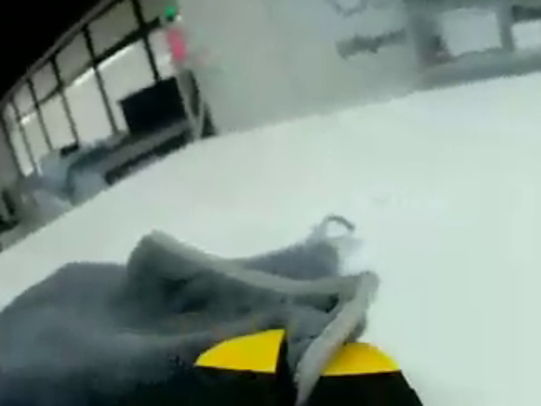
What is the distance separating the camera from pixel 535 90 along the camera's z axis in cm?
49.8

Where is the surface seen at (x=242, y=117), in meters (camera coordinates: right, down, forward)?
(-0.230, -0.686, 2.793)

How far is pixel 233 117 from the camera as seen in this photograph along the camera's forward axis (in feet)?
9.21

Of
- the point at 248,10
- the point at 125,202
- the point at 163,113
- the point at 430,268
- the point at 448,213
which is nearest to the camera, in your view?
the point at 430,268

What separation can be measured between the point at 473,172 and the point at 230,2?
2.63 metres

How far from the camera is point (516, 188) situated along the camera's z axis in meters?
0.25

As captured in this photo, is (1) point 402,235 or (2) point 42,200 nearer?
(1) point 402,235

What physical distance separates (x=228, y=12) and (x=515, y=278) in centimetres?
277.4

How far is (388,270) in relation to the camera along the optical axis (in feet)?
0.74

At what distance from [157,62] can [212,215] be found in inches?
149.79

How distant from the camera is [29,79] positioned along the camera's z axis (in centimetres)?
457.0

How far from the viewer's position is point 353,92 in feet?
8.09

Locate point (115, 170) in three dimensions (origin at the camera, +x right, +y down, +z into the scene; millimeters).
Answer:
(-1041, -201, 2218)

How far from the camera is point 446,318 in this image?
165 mm

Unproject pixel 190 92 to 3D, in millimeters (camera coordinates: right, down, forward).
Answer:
(-642, -869, 2674)

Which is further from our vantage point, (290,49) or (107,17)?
(107,17)

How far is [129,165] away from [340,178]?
2200mm

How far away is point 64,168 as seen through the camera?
217.8cm

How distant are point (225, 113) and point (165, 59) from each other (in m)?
1.44

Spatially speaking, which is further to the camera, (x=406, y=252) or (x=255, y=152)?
(x=255, y=152)

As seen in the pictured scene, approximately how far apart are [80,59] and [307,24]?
11.276 feet

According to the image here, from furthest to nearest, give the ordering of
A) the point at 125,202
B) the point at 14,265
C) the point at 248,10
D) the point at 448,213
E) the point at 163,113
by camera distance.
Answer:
the point at 163,113
the point at 248,10
the point at 125,202
the point at 14,265
the point at 448,213

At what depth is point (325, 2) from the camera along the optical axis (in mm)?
2235
